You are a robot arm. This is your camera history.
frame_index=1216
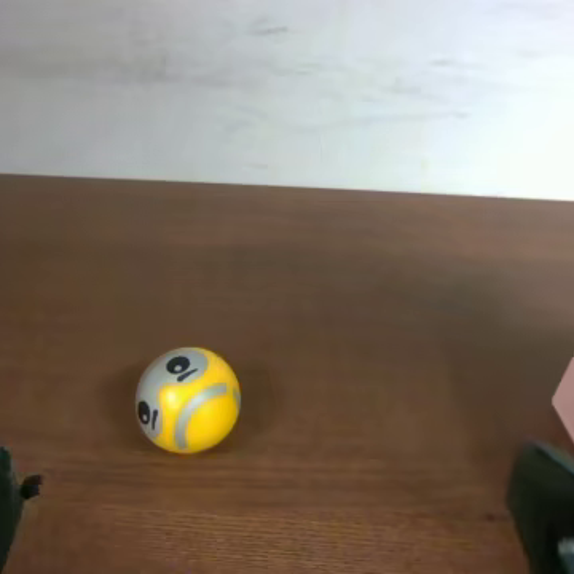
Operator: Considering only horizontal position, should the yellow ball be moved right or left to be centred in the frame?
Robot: right
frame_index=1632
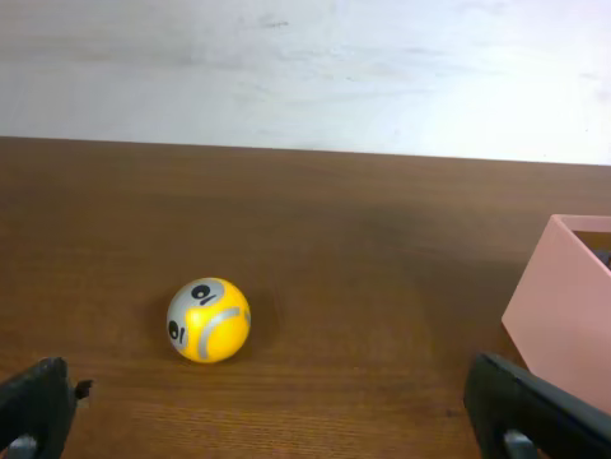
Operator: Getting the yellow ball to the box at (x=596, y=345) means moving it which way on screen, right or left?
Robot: right
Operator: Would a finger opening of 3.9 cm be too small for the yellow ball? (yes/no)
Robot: yes
